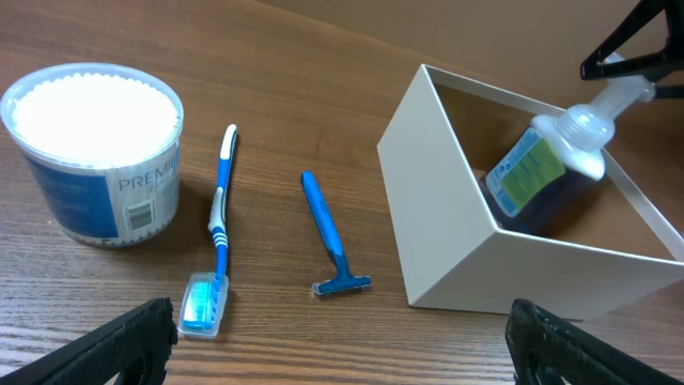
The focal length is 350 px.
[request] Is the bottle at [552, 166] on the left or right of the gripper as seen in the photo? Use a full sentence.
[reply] To bring the tool in line with the bottle at [552, 166], nudge it right.
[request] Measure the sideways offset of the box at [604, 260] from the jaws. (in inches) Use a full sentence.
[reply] Measured left/right from the fingertips, the box at [604, 260] sits 6.7 in to the right.
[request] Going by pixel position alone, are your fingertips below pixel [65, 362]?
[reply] No.
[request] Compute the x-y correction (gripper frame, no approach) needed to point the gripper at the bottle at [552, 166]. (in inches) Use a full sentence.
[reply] The sideways and vertical offset from the gripper's axis to the bottle at [552, 166] is 7.3 in to the right and 1.6 in down.
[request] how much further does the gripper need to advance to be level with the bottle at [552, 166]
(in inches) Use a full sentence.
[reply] To be level with the bottle at [552, 166], the gripper must still advance 8.5 in.
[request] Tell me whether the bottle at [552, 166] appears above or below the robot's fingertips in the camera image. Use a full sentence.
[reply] In the camera image, the bottle at [552, 166] is above the robot's fingertips.
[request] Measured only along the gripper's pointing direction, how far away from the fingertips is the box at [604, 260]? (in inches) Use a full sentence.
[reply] Along the tool axis, the box at [604, 260] sits beyond the tool tip by 4.4 in.
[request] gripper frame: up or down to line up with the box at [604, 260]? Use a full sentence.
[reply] In the tool frame, pointing straight at the box at [604, 260] requires the gripper to move down.
